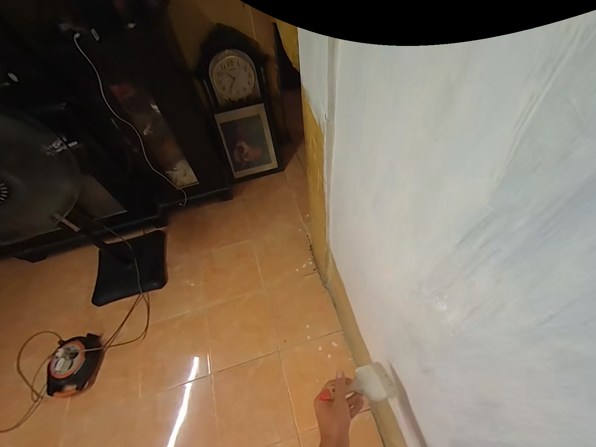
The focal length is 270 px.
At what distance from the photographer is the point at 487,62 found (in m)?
0.202

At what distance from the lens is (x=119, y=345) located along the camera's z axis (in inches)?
47.54

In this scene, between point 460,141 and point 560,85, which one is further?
point 460,141

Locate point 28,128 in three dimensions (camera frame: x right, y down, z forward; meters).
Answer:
(-0.755, -0.266, 0.752)

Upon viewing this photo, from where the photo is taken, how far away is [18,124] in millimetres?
717

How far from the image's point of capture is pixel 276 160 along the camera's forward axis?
1739mm

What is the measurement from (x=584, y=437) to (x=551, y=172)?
207 millimetres

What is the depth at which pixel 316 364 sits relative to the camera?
3.733 ft

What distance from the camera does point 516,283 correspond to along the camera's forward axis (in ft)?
0.762

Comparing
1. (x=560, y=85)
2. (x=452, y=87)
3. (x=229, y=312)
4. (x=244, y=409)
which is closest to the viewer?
(x=560, y=85)

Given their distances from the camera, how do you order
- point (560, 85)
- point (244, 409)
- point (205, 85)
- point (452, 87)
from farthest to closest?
1. point (205, 85)
2. point (244, 409)
3. point (452, 87)
4. point (560, 85)

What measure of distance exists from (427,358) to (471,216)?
0.297 m

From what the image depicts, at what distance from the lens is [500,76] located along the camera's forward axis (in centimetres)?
19.5

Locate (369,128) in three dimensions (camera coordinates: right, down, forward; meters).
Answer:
(0.114, -0.150, 0.426)

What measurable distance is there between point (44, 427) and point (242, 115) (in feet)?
5.646

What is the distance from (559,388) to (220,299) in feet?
4.103

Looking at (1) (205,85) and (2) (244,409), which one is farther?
(1) (205,85)

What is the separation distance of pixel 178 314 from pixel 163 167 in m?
0.757

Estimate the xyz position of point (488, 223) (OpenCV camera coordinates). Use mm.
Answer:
(172, 0, 243)

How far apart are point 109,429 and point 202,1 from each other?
1820 millimetres

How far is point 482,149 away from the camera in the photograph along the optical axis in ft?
0.745

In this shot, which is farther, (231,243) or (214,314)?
(231,243)

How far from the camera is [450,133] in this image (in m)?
0.259
